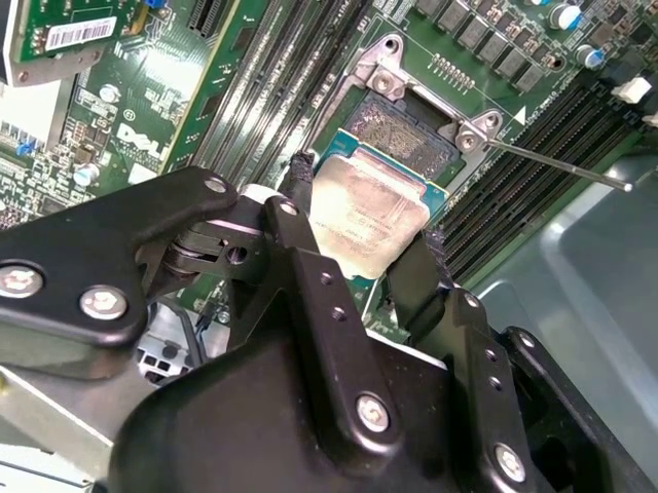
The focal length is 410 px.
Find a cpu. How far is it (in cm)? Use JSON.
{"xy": [367, 213], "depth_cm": 14.3}
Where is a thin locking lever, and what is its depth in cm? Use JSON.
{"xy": [575, 169], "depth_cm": 13.6}
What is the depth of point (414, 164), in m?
0.191
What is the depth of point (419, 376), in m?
0.086
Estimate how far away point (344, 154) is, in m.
0.136
